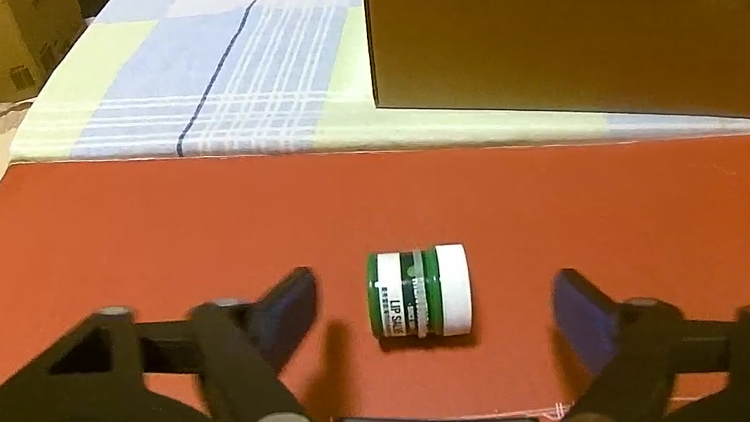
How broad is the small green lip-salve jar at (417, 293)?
3.3 centimetres
